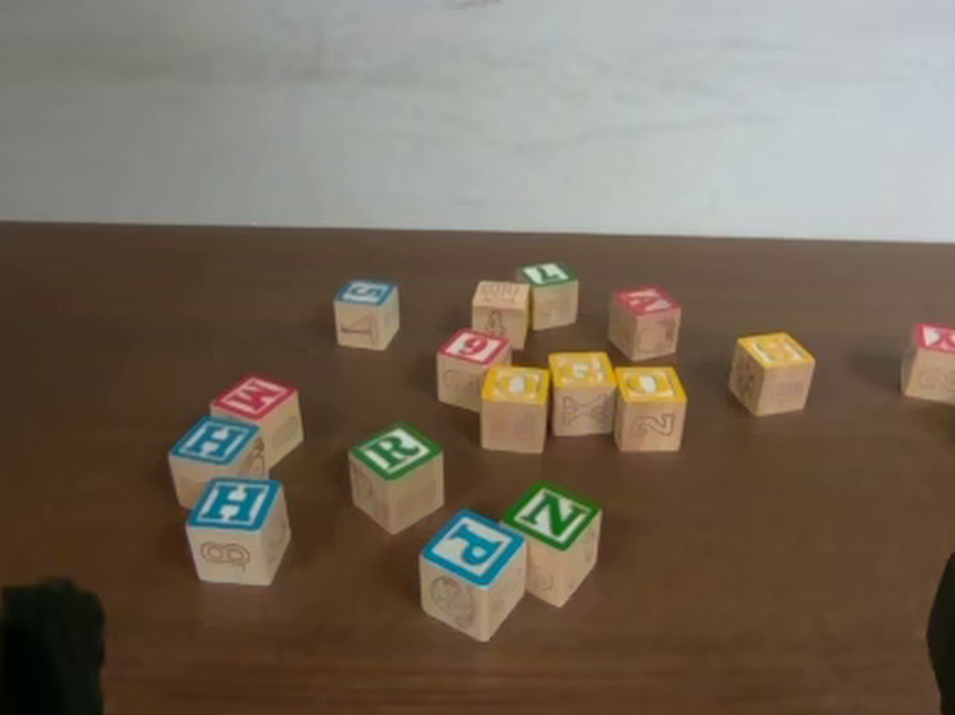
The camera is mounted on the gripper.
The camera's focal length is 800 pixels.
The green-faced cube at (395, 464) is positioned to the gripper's left.
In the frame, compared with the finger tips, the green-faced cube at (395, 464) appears higher.
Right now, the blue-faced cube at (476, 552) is 20.2 cm from the gripper tips.
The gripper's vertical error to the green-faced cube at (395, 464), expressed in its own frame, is 12.3 cm down.
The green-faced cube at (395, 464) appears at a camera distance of 33.4 cm.
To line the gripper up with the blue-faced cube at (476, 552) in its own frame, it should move 0.5 cm left and 12.8 cm down.
